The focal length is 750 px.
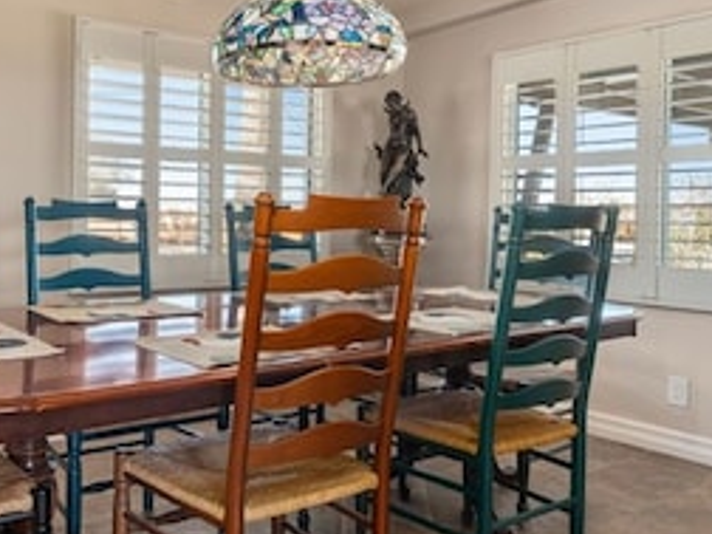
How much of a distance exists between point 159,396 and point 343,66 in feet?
3.72

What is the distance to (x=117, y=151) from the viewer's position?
338cm

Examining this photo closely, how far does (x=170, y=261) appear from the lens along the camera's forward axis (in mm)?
3647

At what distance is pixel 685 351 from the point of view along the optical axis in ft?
12.2

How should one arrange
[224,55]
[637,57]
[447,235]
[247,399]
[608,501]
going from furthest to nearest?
1. [447,235]
2. [637,57]
3. [608,501]
4. [224,55]
5. [247,399]

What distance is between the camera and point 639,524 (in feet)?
9.53

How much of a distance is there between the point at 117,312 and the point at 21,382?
2.89ft

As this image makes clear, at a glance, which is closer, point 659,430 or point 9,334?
point 9,334

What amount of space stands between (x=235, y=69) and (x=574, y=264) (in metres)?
1.08

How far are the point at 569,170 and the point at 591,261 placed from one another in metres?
1.90

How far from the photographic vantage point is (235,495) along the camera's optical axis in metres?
1.52

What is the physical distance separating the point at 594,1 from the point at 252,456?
3.20 meters

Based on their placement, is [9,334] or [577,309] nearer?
[9,334]

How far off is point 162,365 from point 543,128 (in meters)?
3.05

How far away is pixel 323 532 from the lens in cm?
261

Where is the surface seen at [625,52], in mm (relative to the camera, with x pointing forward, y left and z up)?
(3789, -1185, 1015)

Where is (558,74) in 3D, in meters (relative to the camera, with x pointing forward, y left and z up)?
(4.04, -0.95, 0.99)

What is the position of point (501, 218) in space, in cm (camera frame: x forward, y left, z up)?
(339, -56, 22)

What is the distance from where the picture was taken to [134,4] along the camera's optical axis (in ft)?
11.3

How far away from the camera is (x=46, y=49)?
10.2 feet

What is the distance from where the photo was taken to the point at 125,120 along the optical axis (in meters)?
3.40

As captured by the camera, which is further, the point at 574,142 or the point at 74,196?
the point at 574,142

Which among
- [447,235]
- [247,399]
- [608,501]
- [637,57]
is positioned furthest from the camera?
[447,235]
